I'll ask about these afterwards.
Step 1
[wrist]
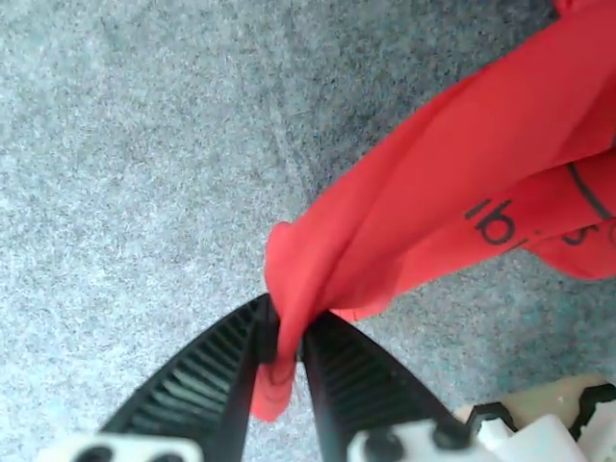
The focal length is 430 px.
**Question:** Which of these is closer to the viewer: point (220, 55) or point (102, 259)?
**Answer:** point (220, 55)

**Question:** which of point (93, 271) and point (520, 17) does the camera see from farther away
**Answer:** point (93, 271)

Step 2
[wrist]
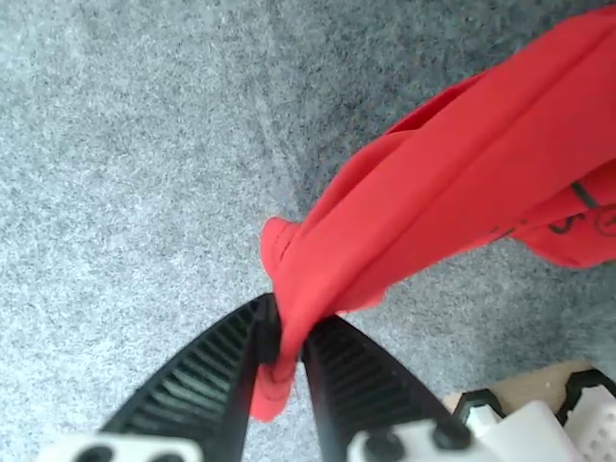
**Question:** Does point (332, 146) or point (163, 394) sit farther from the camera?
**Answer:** point (332, 146)

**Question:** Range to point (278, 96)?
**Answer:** 18.7 centimeters

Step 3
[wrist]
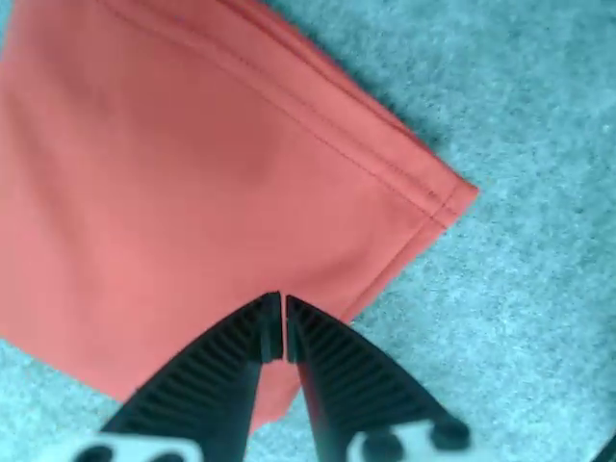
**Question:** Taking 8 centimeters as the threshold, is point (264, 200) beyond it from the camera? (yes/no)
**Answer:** yes

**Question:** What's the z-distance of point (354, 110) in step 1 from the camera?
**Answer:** 18.8 centimeters

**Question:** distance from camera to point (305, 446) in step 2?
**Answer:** 24.6 centimeters

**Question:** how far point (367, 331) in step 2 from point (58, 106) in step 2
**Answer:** 17.8 centimeters

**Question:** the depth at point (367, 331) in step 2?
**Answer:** 21.9 centimeters

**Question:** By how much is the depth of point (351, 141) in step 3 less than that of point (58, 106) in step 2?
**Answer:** 3.3 centimeters

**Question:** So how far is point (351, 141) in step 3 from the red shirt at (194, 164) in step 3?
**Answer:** 6.6 centimeters

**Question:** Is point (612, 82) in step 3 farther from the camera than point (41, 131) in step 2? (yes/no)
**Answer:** no

